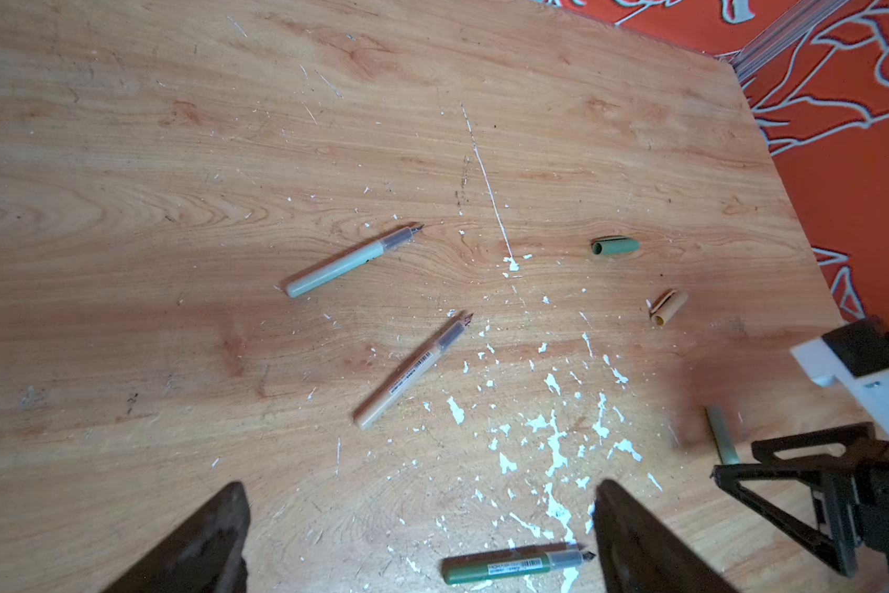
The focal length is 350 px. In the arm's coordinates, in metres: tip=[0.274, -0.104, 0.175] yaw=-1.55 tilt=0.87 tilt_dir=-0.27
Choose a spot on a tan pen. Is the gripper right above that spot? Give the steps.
Tan pen: pixel (411, 370)
Where the gripper would land: (338, 462)
Gap right in the image ≈ 0.049 m
Gap up in the image ≈ 0.058 m
Image right, in the arm's axes = (cos(yaw), sin(yaw)) = (cos(-1.55), sin(-1.55)) = (0.021, -1.000)
Image up, in the arm's axes = (-sin(yaw), cos(yaw)) = (1.000, 0.021)
Move = gap right × image right + gap up × image up = 0.049 × (0.021, -1.000) + 0.058 × (1.000, 0.021) = (0.059, -0.048) m
Goal = tip + move = (0.274, -0.104) + (0.059, -0.048) = (0.333, -0.152) m
Distance to move = √(0.059² + (-0.048)²) = 0.076 m
Lined up (within 0.02 m)? 0.076 ≥ 0.02, so no
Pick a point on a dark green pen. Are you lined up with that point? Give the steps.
Dark green pen: pixel (512, 564)
Where the gripper would land: (338, 462)
Gap right in the image ≈ 0.124 m
Gap up in the image ≈ -0.065 m
Image right, in the arm's axes = (cos(yaw), sin(yaw)) = (cos(-1.55), sin(-1.55)) = (0.021, -1.000)
Image up, in the arm's axes = (-sin(yaw), cos(yaw)) = (1.000, 0.021)
Move = gap right × image right + gap up × image up = 0.124 × (0.021, -1.000) + (-0.065) × (1.000, 0.021) = (-0.062, -0.125) m
Goal = tip + move = (0.274, -0.104) + (-0.062, -0.125) = (0.212, -0.229) m
Distance to move = √((-0.062)² + (-0.125)²) = 0.140 m
Lined up (within 0.02 m)? 0.140 ≥ 0.02, so no
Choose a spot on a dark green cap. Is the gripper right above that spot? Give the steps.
Dark green cap: pixel (614, 247)
Where the gripper would land: (338, 462)
Gap right in the image ≈ 0.276 m
Gap up in the image ≈ 0.190 m
Image right, in the arm's axes = (cos(yaw), sin(yaw)) = (cos(-1.55), sin(-1.55)) = (0.021, -1.000)
Image up, in the arm's axes = (-sin(yaw), cos(yaw)) = (1.000, 0.021)
Move = gap right × image right + gap up × image up = 0.276 × (0.021, -1.000) + 0.190 × (1.000, 0.021) = (0.196, -0.272) m
Goal = tip + move = (0.274, -0.104) + (0.196, -0.272) = (0.470, -0.376) m
Distance to move = √(0.196² + (-0.272)²) = 0.335 m
Lined up (within 0.02 m)? 0.335 ≥ 0.02, so no
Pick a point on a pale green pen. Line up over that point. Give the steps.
Pale green pen: pixel (351, 261)
Where the gripper would land: (338, 462)
Gap right in the image ≈ -0.001 m
Gap up in the image ≈ 0.135 m
Image right, in the arm's axes = (cos(yaw), sin(yaw)) = (cos(-1.55), sin(-1.55)) = (0.021, -1.000)
Image up, in the arm's axes = (-sin(yaw), cos(yaw)) = (1.000, 0.021)
Move = gap right × image right + gap up × image up = -0.001 × (0.021, -1.000) + 0.135 × (1.000, 0.021) = (0.135, 0.004) m
Goal = tip + move = (0.274, -0.104) + (0.135, 0.004) = (0.409, -0.100) m
Distance to move = √(0.135² + 0.004²) = 0.135 m
Lined up before moving (within 0.02 m)? 0.135 ≥ 0.02, so no
